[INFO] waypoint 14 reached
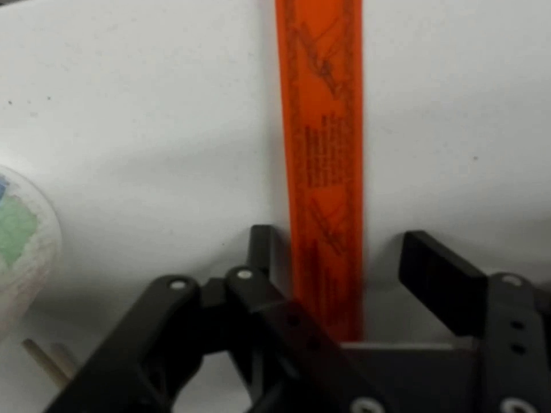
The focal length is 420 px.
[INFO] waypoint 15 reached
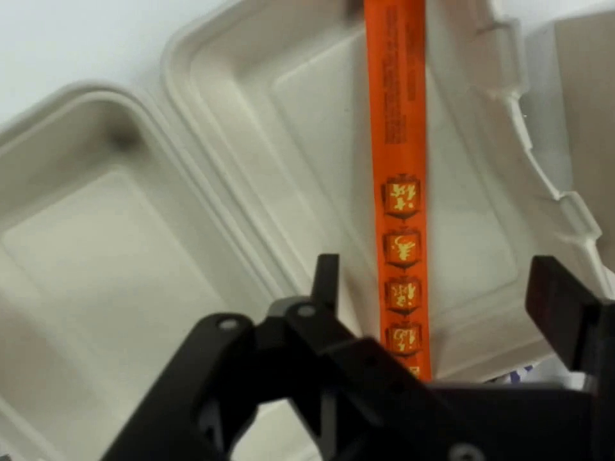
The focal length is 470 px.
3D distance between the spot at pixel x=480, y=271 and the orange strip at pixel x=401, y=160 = 3.5 inches
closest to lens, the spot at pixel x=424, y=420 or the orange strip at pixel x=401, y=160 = the spot at pixel x=424, y=420
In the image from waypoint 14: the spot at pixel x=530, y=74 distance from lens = 5.4 inches
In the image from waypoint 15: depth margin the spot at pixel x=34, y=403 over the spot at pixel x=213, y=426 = 6.5 inches
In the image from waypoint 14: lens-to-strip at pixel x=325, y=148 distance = 5.8 inches
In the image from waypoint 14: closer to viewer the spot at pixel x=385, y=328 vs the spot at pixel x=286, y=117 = the spot at pixel x=286, y=117
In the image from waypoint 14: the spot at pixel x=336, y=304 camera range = 6.7 inches
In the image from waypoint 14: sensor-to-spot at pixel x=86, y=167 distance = 6.1 inches
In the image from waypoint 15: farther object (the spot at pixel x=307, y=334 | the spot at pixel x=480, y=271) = the spot at pixel x=480, y=271
